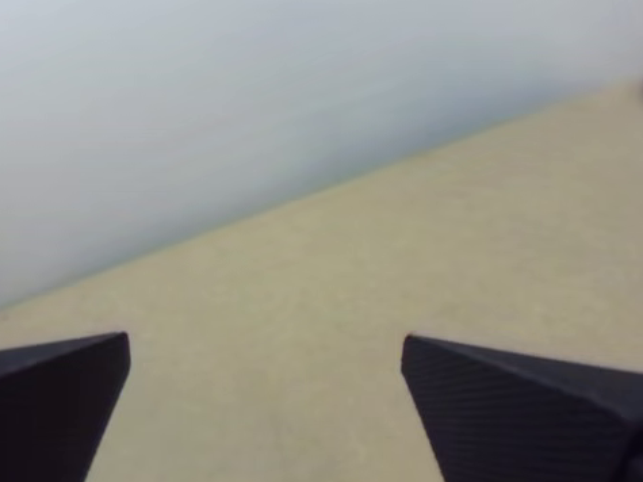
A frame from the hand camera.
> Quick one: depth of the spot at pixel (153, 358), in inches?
11.9
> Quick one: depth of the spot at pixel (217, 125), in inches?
22.0
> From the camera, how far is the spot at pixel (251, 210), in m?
0.609
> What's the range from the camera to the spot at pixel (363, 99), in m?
0.629
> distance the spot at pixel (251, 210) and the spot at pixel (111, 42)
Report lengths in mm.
280
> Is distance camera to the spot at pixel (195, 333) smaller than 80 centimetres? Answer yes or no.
yes
